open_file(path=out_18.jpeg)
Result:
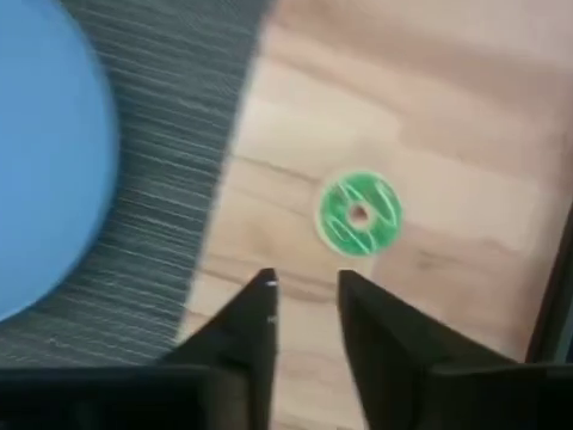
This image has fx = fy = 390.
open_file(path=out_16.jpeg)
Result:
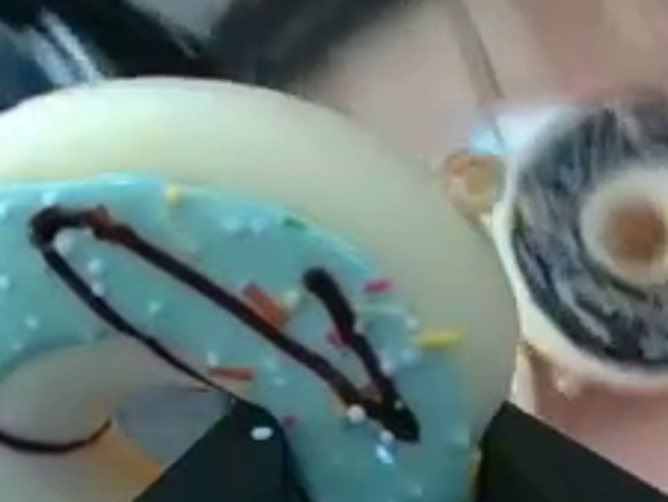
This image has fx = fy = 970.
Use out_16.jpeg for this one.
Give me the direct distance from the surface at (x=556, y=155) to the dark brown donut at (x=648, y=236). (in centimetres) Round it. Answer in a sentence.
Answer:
I'd say 3 cm.
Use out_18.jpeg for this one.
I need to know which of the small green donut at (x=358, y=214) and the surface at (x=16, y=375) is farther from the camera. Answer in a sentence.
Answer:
The small green donut at (x=358, y=214) is deeper.
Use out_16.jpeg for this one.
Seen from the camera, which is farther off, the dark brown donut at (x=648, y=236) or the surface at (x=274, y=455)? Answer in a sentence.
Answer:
The farther one is the dark brown donut at (x=648, y=236).
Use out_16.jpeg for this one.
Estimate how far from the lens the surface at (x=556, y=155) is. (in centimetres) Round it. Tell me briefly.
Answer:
Roughly 27 cm.
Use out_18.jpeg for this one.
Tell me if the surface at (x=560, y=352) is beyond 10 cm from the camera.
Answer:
Yes.
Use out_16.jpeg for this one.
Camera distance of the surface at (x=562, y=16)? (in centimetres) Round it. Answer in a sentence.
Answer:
It's about 40 cm away.
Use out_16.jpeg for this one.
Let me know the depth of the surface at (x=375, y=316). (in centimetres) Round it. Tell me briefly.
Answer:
Roughly 9 cm from the viewpoint.
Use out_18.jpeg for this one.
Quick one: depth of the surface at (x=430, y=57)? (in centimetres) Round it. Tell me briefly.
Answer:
Roughly 23 cm from the viewpoint.
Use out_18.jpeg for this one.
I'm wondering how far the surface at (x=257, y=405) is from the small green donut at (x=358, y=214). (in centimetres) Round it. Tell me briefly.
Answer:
Approximately 18 cm.
